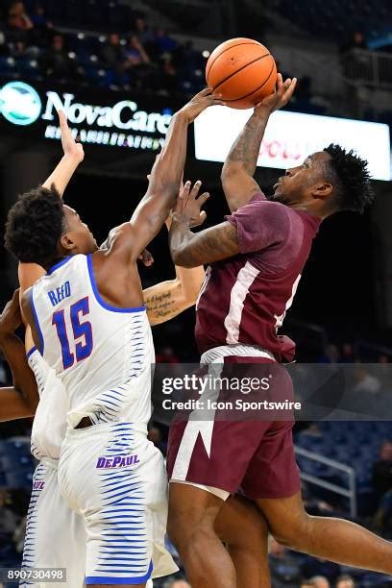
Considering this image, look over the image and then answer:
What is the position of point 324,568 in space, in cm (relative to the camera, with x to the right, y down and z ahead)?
(125, 268, 930)

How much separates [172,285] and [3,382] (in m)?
6.54

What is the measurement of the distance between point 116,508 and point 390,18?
58.8 feet

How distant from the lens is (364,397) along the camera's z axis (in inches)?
530

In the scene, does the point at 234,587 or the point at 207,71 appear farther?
the point at 207,71

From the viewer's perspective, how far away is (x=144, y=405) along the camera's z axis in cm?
381

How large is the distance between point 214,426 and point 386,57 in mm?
13808

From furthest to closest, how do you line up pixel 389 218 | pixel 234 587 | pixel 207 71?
pixel 389 218
pixel 207 71
pixel 234 587

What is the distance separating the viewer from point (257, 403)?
3.96 m

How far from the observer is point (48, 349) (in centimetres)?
387

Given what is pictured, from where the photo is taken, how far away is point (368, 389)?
13547 millimetres

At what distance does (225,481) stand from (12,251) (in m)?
1.27

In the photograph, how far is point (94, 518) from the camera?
3.61 meters

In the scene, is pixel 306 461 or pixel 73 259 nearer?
pixel 73 259

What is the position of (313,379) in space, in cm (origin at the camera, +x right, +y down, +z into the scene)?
(134, 98, 1080)

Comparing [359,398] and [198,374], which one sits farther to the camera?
[359,398]

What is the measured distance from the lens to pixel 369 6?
19.7 m

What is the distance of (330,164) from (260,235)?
588 millimetres

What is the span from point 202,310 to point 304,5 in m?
16.2

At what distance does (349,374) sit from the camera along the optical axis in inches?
531

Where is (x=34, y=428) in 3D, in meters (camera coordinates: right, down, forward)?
(-0.69, 0.57, 4.05)

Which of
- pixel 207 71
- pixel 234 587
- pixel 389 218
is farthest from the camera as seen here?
pixel 389 218

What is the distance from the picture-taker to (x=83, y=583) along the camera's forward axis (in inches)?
148
